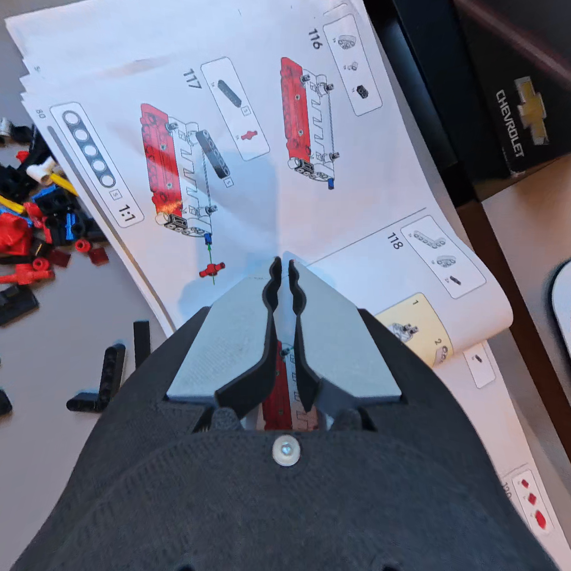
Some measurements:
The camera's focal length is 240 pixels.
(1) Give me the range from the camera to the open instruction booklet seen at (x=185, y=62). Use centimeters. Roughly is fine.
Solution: 14
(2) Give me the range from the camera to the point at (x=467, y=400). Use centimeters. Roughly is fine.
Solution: 17
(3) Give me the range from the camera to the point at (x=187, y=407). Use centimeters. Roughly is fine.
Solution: 6
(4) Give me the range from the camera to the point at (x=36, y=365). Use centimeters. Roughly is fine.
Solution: 14
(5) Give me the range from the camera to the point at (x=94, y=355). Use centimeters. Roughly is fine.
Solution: 15
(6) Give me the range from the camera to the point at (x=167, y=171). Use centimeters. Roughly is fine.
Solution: 13
